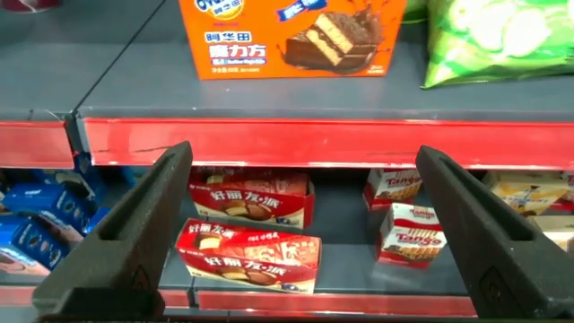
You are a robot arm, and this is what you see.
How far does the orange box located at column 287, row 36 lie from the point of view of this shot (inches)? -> 9.9 inches or so.
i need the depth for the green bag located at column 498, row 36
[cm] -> Somewhere near 24.6 centimetres.
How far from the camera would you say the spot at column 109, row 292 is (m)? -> 0.062 metres or so.
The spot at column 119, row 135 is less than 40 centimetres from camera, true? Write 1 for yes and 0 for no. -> 1
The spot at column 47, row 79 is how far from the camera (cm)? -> It's roughly 28.3 centimetres from the lens.
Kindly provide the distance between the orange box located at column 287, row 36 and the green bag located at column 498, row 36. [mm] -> Best guess: 177 millimetres.
